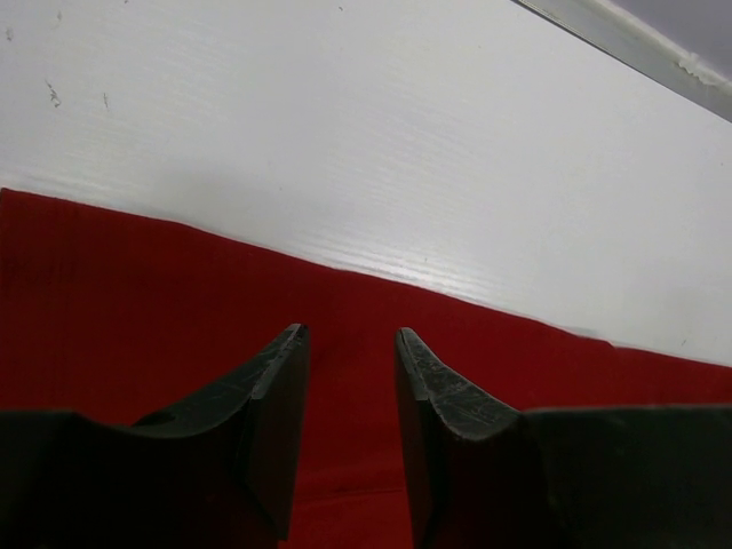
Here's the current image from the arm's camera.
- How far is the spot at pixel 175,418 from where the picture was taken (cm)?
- ~7.2cm
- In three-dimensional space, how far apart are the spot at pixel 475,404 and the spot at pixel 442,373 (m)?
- ~0.018m
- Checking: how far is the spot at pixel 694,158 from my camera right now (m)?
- ~0.362m
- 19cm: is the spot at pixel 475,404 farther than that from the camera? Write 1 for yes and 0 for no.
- 0
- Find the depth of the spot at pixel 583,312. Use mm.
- ~326mm
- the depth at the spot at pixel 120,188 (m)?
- ~0.202m
